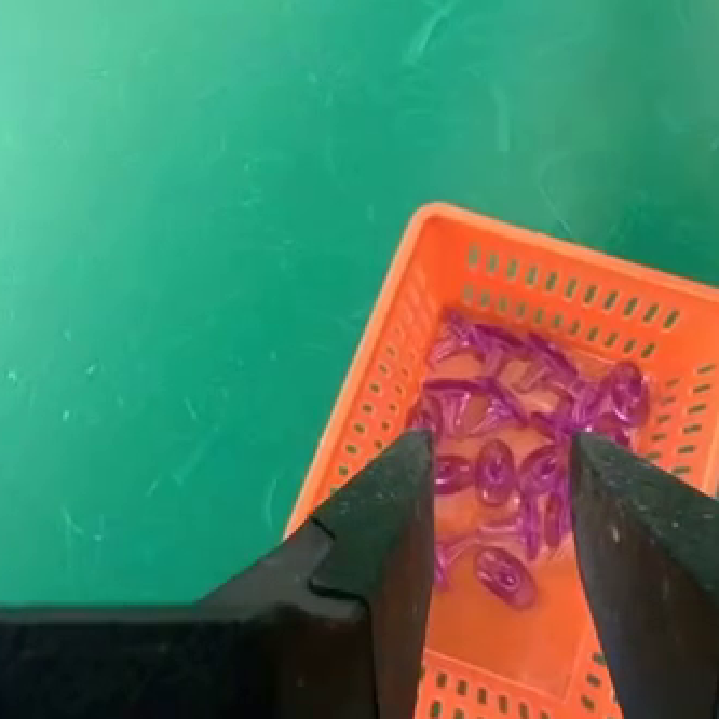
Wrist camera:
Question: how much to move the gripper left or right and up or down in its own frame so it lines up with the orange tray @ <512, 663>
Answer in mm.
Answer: 15 millimetres to the right, 131 millimetres down

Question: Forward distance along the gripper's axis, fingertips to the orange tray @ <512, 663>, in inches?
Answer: 3.5 inches

